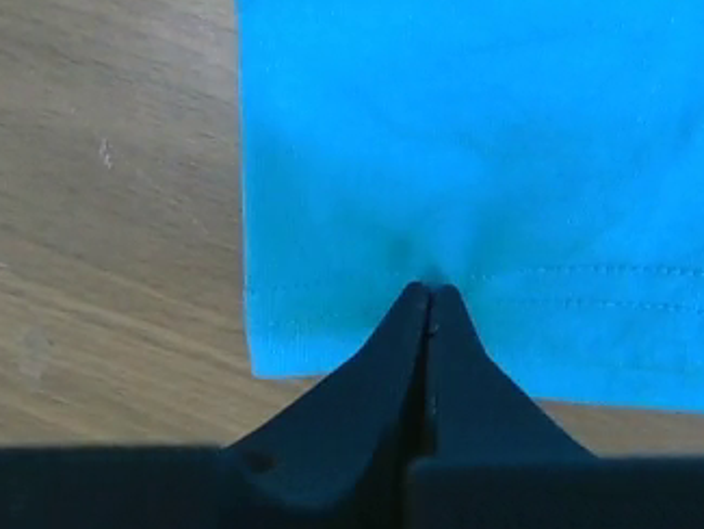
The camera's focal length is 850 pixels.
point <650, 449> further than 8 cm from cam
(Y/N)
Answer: Y
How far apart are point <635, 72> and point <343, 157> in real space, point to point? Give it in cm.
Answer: 4.9
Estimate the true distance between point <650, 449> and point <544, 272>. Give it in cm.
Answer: 4.5
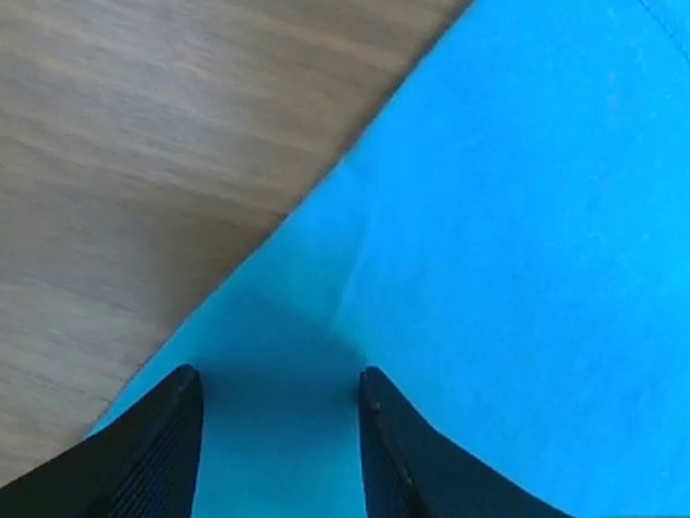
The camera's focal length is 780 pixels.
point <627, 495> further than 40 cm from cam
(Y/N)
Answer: N
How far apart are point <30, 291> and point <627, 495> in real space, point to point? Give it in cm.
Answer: 12.7
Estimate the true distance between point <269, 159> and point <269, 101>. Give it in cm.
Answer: 1.0
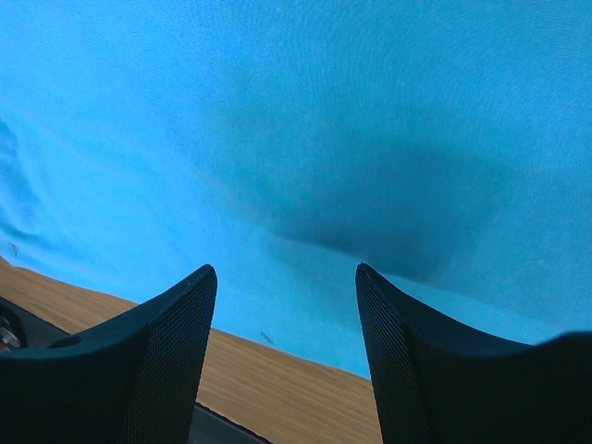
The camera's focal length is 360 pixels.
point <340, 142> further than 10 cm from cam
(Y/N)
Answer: Y
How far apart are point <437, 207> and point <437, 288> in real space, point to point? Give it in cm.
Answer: 3.8
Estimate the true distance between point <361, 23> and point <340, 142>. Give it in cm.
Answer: 4.0
